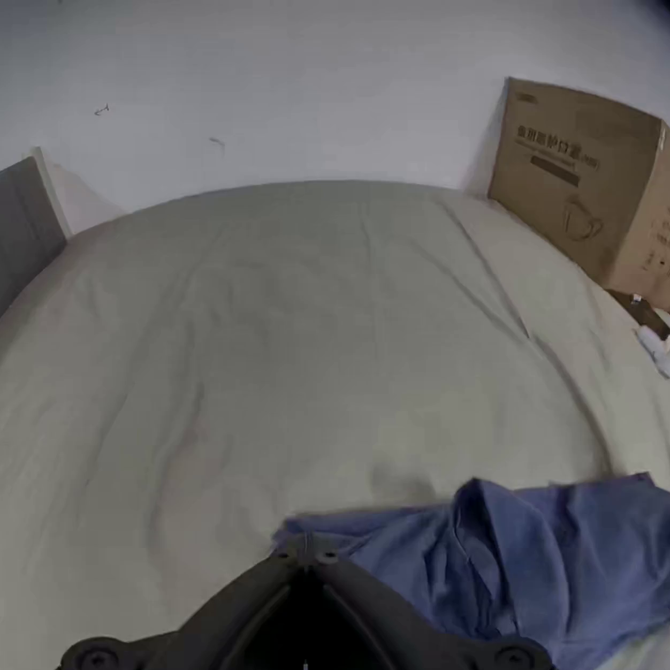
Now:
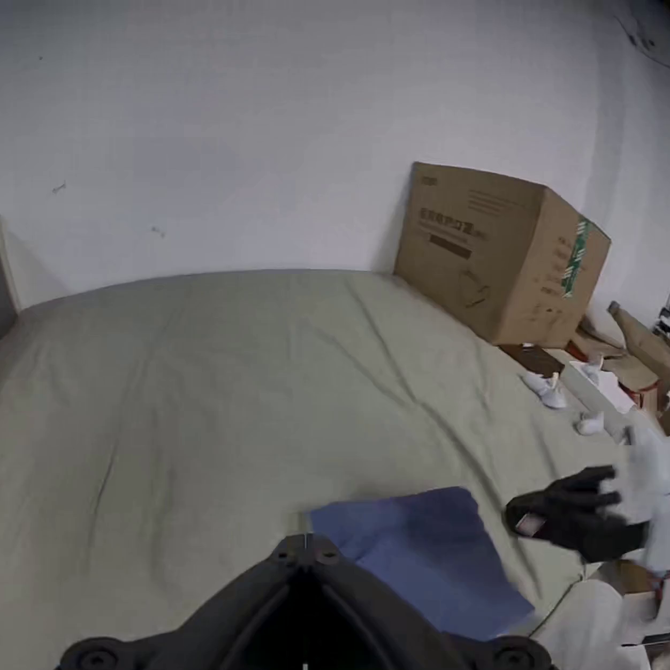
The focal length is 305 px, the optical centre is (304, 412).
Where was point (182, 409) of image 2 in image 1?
[227, 319]
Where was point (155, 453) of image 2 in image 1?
[185, 372]
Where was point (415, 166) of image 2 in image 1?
[509, 81]
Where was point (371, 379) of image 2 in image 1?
[472, 300]
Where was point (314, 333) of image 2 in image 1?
[401, 242]
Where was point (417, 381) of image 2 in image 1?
[527, 311]
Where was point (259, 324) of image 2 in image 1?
[332, 230]
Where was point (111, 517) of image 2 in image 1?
[118, 453]
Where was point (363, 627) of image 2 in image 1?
on the gripper
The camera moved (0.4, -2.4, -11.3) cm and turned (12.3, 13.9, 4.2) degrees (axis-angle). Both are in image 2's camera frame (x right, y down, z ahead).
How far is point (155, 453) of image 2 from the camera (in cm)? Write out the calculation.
Match in image 1: (185, 372)
Lens distortion: too large to triangulate
Estimated depth: about 38.3 cm
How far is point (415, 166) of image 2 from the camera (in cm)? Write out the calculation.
Match in image 1: (509, 81)
Lens distortion: too large to triangulate
Estimated depth: about 88.4 cm
